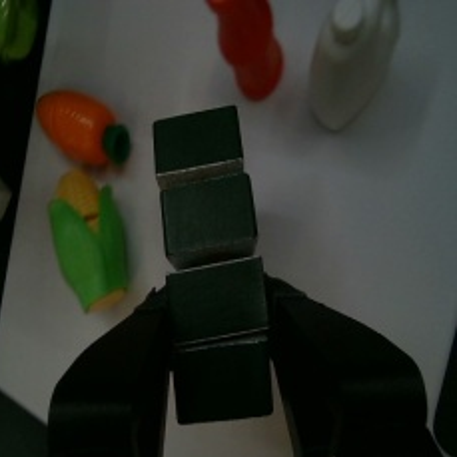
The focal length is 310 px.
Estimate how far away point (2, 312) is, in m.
0.266
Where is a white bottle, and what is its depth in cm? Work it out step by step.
Pixel: (356, 64)
Edge pixels: (313, 50), (386, 72)
Apparent size = sqrt((386 - 313)**2 + (72 - 50)**2) = 76 px
Physical size ~ 3.5 cm
Depth = focal length * physical size / apparent size = 310 * 3.5 / 76 = 14.3 cm
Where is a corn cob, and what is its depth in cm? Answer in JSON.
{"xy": [86, 240], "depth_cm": 18.8}
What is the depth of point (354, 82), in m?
0.141
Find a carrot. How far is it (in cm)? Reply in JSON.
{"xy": [82, 122], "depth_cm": 20.4}
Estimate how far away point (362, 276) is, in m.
0.161
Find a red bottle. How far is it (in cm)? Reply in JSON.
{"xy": [248, 40], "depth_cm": 14.9}
